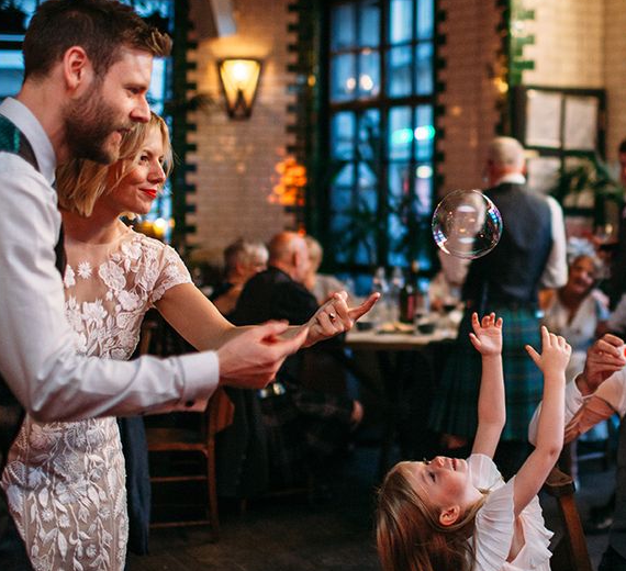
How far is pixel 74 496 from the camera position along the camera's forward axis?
6.85ft

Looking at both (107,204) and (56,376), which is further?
(107,204)

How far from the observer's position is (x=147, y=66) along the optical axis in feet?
5.27

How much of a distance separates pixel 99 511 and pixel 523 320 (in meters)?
2.96

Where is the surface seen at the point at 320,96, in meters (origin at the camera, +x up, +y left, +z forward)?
(1.55, -0.06, 8.25)

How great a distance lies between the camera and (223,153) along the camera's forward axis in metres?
8.19

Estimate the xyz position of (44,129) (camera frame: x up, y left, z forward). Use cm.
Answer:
(24, 41, 155)

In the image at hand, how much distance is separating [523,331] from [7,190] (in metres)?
3.59

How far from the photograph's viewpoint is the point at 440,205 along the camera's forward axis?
9.27ft

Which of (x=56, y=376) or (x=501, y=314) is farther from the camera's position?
(x=501, y=314)

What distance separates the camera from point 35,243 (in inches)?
54.9

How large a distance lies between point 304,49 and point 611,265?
3795 millimetres

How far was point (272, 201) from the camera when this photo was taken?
8216 millimetres

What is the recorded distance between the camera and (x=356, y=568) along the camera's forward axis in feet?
13.5

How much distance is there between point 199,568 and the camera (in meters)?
4.17

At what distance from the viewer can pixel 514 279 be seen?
15.4 feet

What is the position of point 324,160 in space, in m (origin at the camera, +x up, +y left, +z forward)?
(1.00, -0.09, 8.14)

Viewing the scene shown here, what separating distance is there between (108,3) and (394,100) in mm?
6337

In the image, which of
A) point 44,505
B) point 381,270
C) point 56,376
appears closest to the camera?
point 56,376

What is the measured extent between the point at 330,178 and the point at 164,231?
4.73 feet

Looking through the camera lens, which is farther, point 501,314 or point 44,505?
point 501,314

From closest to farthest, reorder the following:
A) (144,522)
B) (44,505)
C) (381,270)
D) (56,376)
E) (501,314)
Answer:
(56,376), (44,505), (144,522), (501,314), (381,270)

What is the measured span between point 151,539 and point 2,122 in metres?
3.38
